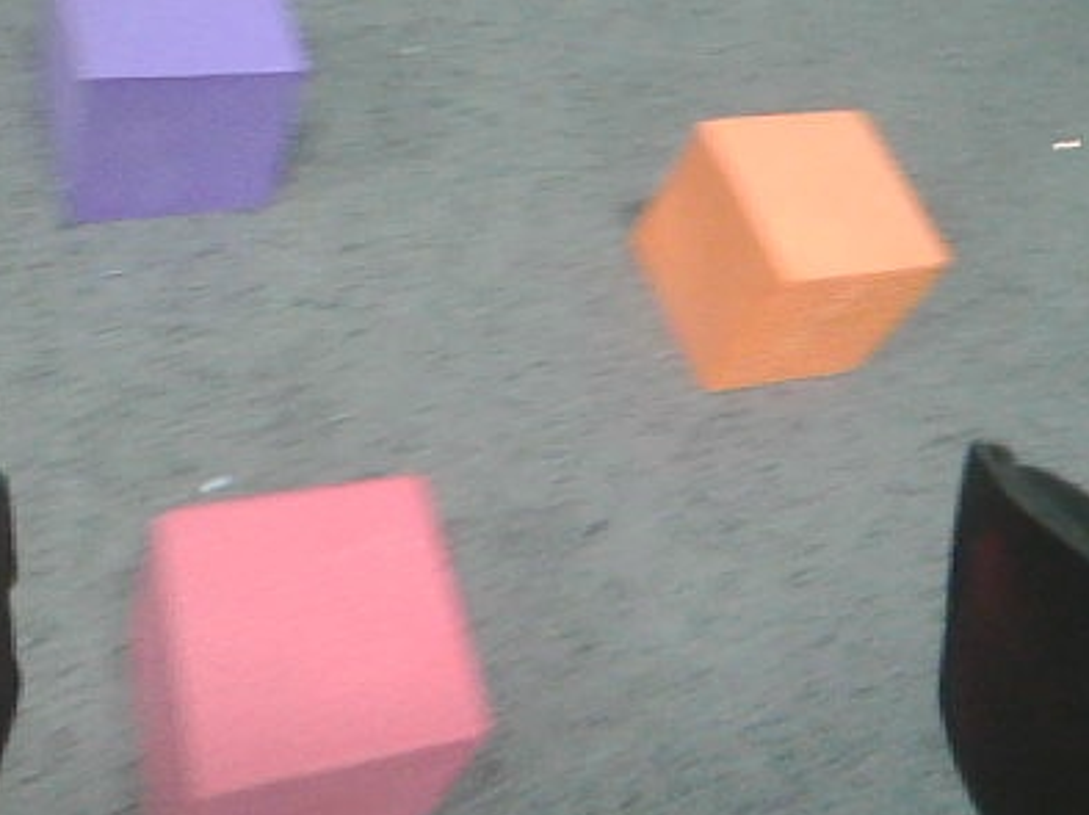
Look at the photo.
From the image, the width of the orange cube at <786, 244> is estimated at 8.3 cm.
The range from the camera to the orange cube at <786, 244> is 38.8 cm.
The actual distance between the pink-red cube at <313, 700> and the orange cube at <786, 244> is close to 19.2 cm.
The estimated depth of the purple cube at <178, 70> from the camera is 36.5 cm.
